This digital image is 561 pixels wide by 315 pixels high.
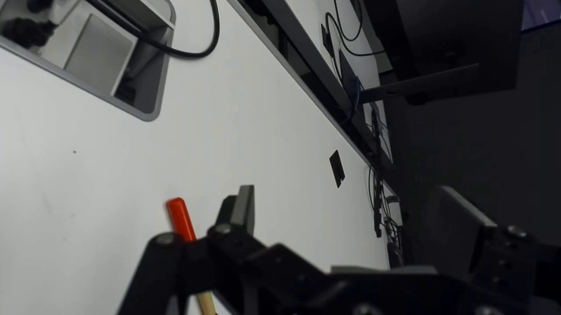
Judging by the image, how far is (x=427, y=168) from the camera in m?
1.527

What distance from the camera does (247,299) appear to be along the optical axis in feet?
0.330

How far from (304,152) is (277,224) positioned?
196 millimetres

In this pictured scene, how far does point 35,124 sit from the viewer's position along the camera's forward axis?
22.2 centimetres

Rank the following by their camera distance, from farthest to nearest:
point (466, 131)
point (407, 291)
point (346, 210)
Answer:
point (466, 131), point (346, 210), point (407, 291)

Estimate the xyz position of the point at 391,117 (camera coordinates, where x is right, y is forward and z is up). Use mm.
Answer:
(586, 1702, 210)

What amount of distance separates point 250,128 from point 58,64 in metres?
0.258

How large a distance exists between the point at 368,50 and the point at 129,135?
142.5 cm

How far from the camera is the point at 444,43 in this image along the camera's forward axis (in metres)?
0.914

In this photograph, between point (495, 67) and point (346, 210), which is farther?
point (495, 67)

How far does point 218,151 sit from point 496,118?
1464mm

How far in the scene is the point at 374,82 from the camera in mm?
1516

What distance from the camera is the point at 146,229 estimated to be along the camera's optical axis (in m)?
0.281

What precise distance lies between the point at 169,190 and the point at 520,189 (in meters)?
1.472

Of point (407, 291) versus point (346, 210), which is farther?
point (346, 210)

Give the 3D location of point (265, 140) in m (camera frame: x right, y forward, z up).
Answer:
(-0.023, 0.497, 0.027)

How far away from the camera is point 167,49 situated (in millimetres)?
332

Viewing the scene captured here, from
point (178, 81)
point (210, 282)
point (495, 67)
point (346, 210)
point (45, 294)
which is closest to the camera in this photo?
point (210, 282)

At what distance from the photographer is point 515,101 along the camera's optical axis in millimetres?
1394

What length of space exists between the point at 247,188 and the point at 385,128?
155.2 cm

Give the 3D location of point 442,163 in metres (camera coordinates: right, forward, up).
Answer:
(0.755, 1.496, -0.027)

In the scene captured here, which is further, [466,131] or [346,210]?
[466,131]

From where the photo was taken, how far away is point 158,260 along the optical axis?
3.84 inches
